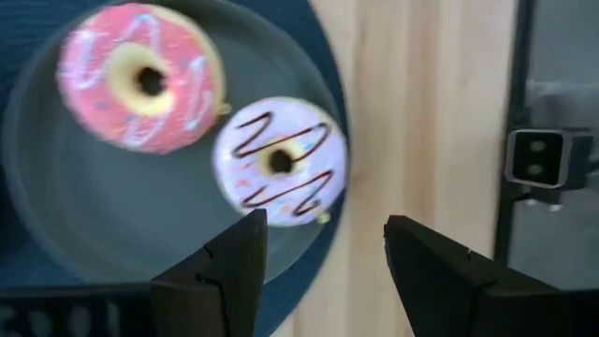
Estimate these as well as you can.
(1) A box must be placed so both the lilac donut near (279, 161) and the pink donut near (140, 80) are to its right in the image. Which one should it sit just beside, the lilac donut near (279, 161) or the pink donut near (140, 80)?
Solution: The pink donut.
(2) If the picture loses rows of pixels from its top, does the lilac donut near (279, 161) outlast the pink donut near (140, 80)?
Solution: Yes.
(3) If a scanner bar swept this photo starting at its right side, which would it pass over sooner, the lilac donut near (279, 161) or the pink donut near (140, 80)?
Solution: The lilac donut.
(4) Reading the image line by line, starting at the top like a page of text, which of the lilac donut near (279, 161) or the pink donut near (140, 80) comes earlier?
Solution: The pink donut.
